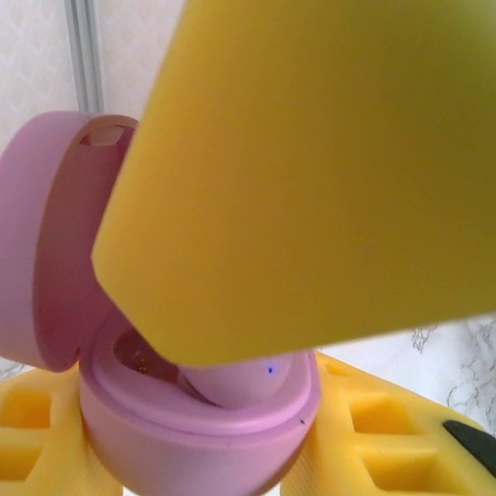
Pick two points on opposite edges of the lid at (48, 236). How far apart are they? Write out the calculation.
True size ~ 3.3 cm
Edges: (34, 365), (63, 111)
Apparent size = sqrt((63 - 34)**2 + (365 - 111)**2) = 256 px
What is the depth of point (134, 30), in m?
0.66
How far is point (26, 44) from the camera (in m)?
0.60
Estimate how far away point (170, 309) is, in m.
0.03
